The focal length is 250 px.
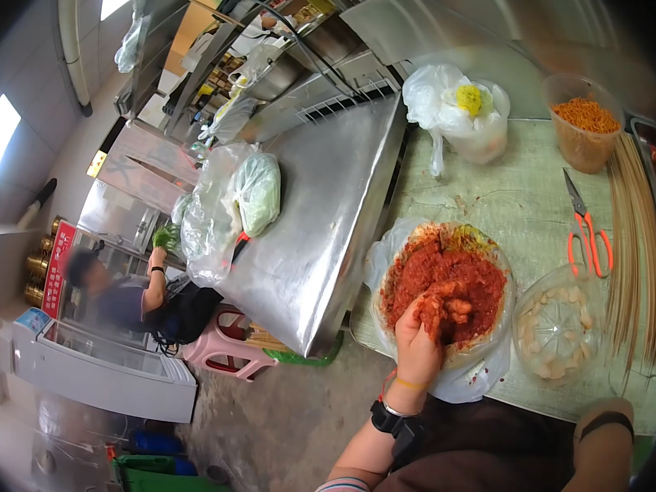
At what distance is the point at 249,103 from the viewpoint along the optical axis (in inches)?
29.53

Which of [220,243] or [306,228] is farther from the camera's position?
[220,243]

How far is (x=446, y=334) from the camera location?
0.322m

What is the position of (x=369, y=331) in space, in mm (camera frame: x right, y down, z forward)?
(80, 163, 459)

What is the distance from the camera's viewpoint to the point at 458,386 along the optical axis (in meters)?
0.295

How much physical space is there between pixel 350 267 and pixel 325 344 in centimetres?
14.0

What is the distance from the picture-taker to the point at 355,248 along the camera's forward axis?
1.456ft

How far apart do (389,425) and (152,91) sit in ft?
6.374

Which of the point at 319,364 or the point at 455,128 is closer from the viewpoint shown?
the point at 455,128

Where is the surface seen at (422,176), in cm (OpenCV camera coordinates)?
(20.8, -15.5, 51.6)

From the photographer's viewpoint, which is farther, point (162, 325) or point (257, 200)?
point (162, 325)

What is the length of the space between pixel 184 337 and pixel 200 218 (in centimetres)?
74.1

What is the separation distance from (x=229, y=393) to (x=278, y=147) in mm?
1711

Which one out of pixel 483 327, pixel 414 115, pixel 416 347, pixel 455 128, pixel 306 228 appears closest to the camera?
pixel 416 347

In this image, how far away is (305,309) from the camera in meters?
0.419

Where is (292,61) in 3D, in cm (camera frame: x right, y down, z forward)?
(-9.4, -52.5, 57.1)

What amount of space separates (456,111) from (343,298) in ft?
1.255

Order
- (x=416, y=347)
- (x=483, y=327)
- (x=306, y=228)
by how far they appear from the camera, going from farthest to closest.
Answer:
(x=306, y=228) > (x=483, y=327) > (x=416, y=347)

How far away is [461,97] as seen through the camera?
0.328 m

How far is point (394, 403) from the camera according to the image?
10.67 inches

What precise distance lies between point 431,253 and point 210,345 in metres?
1.181

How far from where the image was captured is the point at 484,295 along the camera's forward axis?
0.301 m

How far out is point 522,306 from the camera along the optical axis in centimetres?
28.5
